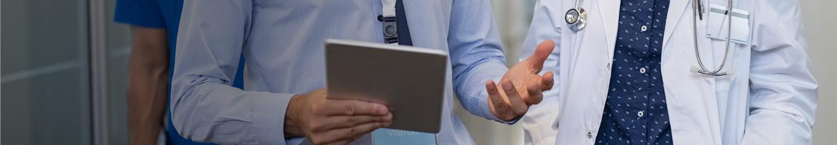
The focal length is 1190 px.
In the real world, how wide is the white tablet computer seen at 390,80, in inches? 5.9 inches.
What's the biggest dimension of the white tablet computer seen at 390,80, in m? 0.225 metres.
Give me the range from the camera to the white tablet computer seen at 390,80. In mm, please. 2145 millimetres.
